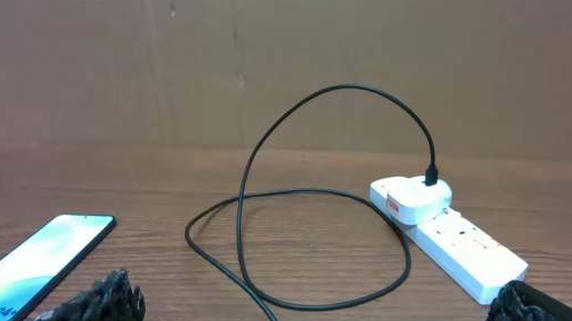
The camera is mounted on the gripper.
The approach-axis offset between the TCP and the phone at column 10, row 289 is 18 centimeters.
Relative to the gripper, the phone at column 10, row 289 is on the left.
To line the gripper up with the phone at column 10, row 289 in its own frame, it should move 29 centimeters to the left and 17 centimeters down.
